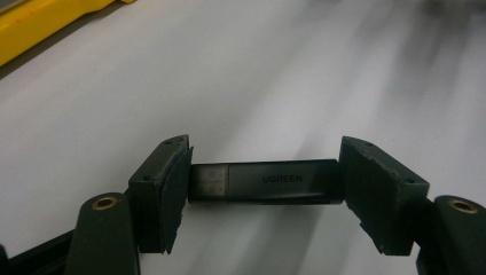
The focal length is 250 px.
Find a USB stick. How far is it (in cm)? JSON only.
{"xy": [266, 182], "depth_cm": 8.5}
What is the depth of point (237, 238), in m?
0.11
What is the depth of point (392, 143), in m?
0.14
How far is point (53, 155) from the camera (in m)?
0.12
